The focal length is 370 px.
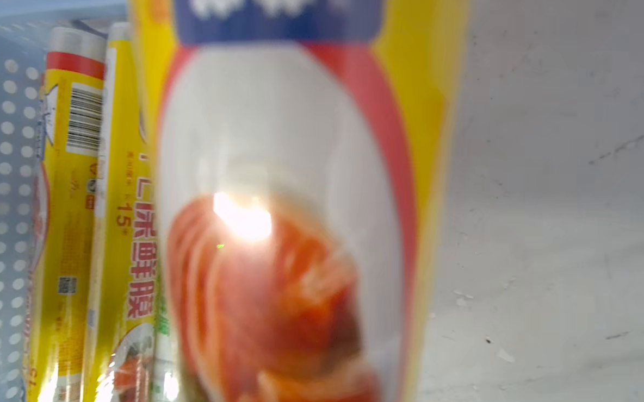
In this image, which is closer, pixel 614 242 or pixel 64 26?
pixel 614 242

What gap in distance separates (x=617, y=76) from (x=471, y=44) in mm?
74

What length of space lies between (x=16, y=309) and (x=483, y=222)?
37.1 centimetres

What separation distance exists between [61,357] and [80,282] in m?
0.049

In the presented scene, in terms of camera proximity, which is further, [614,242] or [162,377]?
[162,377]

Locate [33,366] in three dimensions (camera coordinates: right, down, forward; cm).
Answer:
(-19.6, 10.5, 22.5)

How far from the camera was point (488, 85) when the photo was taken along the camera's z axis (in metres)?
0.228

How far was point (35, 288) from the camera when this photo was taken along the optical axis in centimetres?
22.5

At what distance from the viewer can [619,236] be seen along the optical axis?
20.6 centimetres

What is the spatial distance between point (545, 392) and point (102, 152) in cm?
29.0

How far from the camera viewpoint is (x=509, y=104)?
224 millimetres

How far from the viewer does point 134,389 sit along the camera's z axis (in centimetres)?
22.3

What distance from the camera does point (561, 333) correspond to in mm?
210

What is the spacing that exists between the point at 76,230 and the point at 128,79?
3.95 inches

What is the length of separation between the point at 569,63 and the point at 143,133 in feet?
0.808

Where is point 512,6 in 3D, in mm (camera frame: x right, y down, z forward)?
(107, -102, 227)

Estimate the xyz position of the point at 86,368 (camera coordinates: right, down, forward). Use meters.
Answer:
(-0.153, 0.101, 0.217)

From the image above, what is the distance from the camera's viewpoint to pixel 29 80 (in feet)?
0.962

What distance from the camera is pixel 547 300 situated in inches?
8.35

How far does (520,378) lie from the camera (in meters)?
0.213
